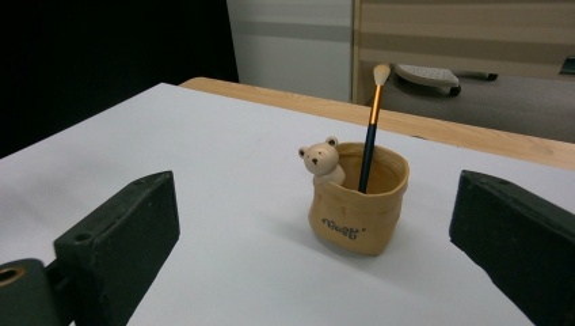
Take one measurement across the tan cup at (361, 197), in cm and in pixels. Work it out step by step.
Real size ≈ 6.7 cm
Endpoints: (320, 183), (399, 210)
Apparent size = √((399 − 320)² + (210 − 183)²) = 83 px
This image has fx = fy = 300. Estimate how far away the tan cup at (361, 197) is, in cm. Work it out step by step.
Depth = focal length × real size ÷ apparent size = 300 × 6.7 ÷ 83 = 24.2 cm
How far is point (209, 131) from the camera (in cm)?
47.2
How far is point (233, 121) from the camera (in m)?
0.488
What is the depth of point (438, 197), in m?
0.310
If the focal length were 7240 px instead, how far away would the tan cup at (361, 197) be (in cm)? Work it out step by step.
Depth = focal length × real size ÷ apparent size = 7240 × 6.7 ÷ 83 = 584.4 cm
